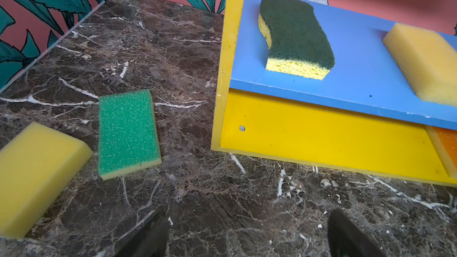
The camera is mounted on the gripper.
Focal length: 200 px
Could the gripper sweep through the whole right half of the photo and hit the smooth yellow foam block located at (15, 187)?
no

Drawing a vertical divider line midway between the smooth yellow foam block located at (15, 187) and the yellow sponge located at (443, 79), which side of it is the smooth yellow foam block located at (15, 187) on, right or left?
left

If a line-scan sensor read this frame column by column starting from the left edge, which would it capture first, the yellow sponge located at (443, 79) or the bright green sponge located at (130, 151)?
the bright green sponge

